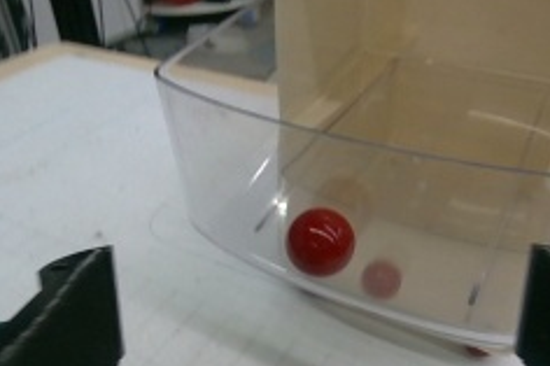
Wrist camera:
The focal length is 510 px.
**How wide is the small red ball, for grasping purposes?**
1.6 centimetres

